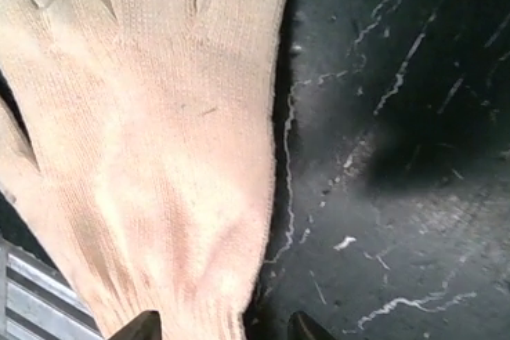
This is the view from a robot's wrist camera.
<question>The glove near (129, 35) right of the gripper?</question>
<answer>nope</answer>
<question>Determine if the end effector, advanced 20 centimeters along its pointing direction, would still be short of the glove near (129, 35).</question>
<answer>nope</answer>
